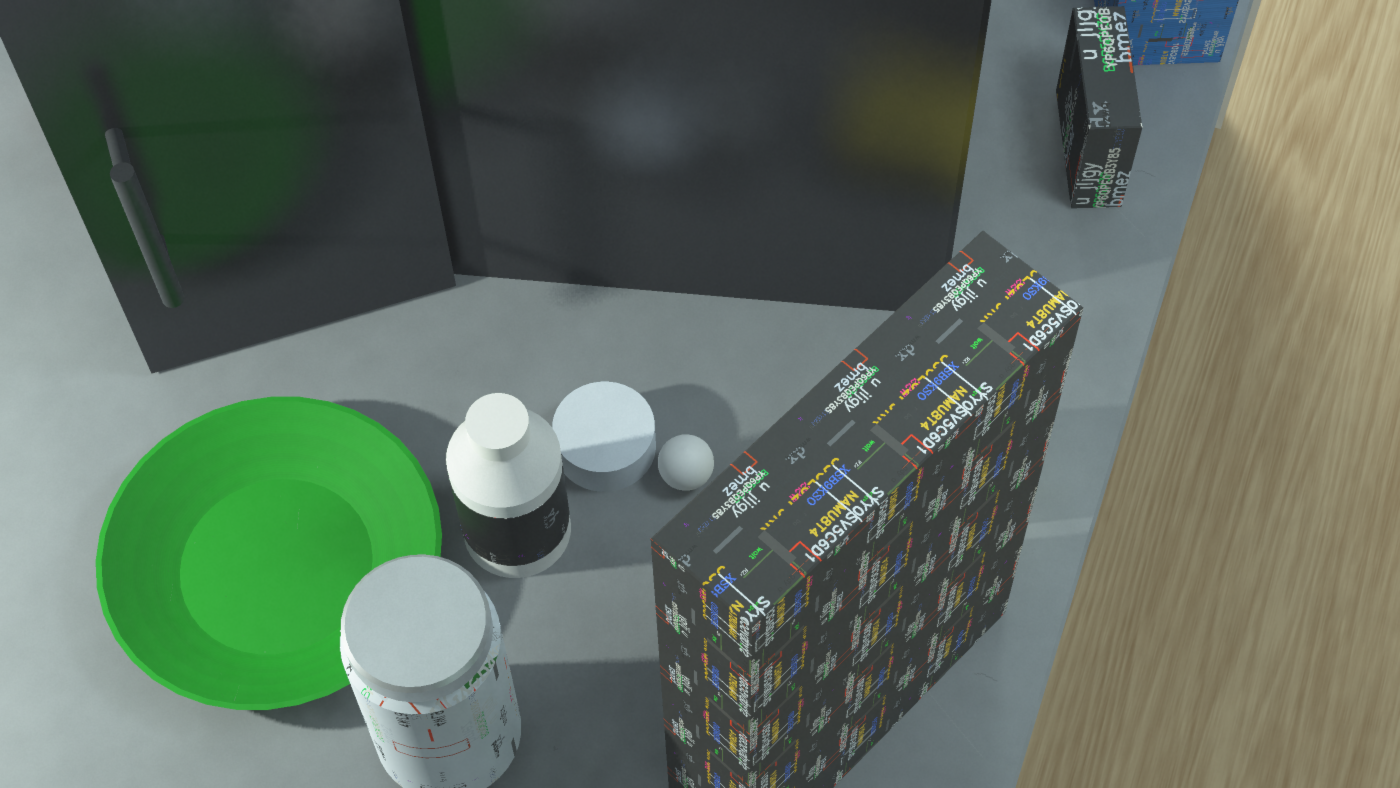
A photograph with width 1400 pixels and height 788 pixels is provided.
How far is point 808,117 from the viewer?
1.109 m

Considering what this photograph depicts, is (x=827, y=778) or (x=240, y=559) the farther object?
(x=240, y=559)

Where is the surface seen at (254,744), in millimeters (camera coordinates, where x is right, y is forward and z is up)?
(-220, 1142, -173)

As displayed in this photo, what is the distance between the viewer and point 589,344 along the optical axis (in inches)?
49.18

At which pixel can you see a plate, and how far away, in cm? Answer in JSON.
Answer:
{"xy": [257, 547], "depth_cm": 118.9}

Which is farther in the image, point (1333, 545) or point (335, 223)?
point (1333, 545)

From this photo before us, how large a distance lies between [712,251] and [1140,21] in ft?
0.934

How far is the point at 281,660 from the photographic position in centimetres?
115.6

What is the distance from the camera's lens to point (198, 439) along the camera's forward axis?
3.940ft

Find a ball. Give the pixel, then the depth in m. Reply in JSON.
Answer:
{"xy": [685, 462], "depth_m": 1.183}

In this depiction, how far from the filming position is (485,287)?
126.7 centimetres

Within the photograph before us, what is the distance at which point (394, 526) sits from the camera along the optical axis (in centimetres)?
118.6

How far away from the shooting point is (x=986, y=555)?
1056mm

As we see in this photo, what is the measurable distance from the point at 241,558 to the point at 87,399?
0.437 feet

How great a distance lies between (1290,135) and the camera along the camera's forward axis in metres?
2.234

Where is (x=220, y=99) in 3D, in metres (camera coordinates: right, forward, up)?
(-0.221, 1.066, 0.136)

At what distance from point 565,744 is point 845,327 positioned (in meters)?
0.278

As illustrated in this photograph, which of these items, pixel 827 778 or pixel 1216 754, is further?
pixel 1216 754

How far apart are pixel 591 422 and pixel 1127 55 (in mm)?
349
